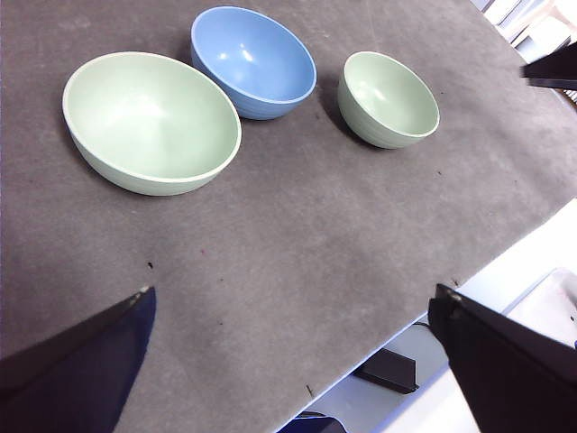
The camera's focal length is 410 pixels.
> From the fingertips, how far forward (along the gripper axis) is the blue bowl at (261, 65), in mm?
409
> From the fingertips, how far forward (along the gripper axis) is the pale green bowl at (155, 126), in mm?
277
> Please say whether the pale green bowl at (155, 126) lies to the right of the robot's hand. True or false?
False.
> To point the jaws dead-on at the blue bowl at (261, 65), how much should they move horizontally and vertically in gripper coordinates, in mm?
40 to the left; 70 up
